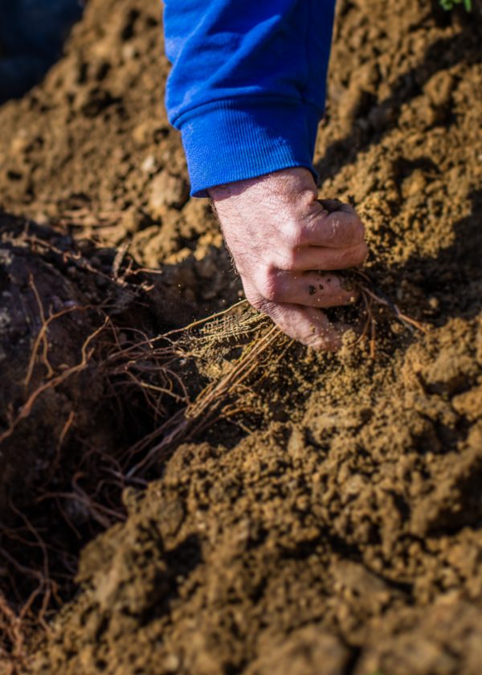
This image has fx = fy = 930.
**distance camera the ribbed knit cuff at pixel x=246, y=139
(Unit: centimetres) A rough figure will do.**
About 61cm

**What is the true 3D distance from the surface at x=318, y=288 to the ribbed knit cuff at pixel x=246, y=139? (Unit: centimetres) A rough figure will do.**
About 11cm

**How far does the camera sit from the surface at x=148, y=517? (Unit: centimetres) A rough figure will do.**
About 56cm

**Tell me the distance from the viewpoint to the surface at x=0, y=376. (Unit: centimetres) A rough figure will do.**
About 60cm

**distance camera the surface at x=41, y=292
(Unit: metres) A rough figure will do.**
About 0.65m

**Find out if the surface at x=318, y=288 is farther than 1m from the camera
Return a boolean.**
False

